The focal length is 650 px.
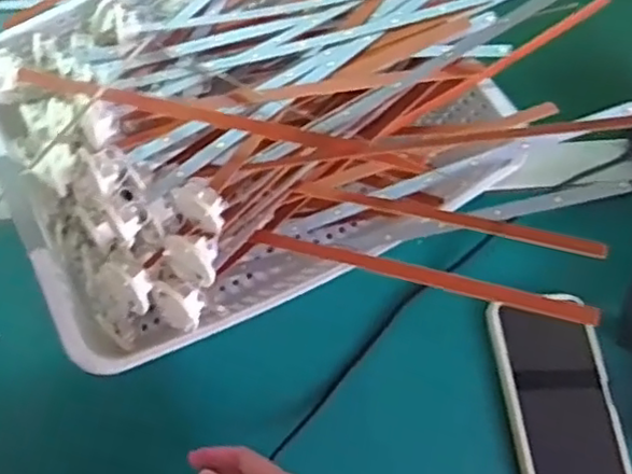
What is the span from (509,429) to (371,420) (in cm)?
10.8

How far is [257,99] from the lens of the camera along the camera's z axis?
0.438 meters

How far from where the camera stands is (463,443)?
0.583 m

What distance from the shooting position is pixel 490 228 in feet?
1.472

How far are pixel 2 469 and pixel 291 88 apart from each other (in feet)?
1.167

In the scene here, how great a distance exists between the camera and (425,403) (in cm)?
58.2

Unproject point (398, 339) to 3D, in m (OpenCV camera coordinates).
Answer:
(0.059, 0.079, 0.584)

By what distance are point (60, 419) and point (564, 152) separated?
0.489 m

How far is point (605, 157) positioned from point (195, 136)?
1.233 ft

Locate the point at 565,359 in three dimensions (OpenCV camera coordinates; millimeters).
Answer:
(185, 89, 597)

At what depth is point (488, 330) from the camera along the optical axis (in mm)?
603

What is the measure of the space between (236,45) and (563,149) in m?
0.326

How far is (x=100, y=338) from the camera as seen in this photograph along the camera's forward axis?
1.551 ft

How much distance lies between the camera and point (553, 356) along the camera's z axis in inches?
23.41

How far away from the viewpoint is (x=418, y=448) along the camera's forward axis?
1.882ft

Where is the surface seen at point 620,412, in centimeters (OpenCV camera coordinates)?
(22.3, 12.8, 60.3)

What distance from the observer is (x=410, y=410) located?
578mm

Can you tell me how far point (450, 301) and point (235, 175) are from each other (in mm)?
255
